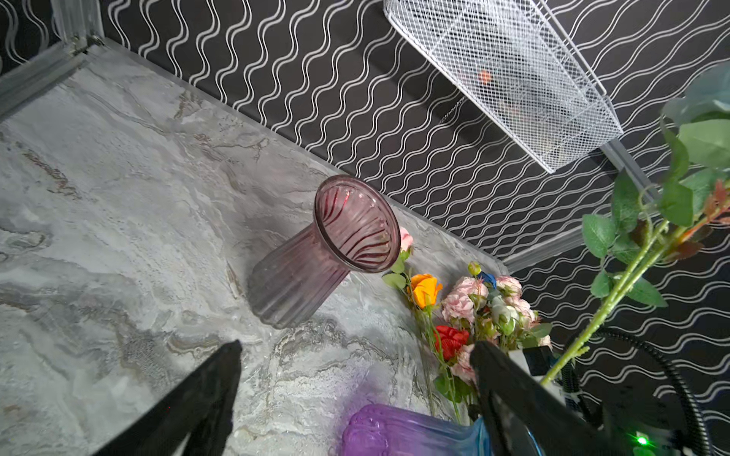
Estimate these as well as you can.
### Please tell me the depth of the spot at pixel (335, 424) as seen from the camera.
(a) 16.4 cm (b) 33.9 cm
b

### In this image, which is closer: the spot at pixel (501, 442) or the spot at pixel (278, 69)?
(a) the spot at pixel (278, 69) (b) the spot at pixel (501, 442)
b

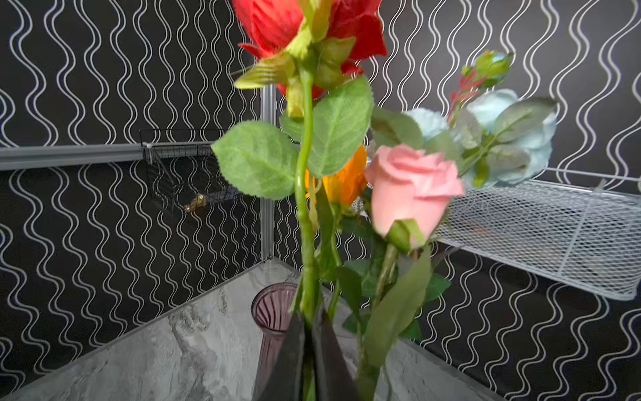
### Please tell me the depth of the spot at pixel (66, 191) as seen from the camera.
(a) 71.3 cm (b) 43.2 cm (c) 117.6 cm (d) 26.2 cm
b

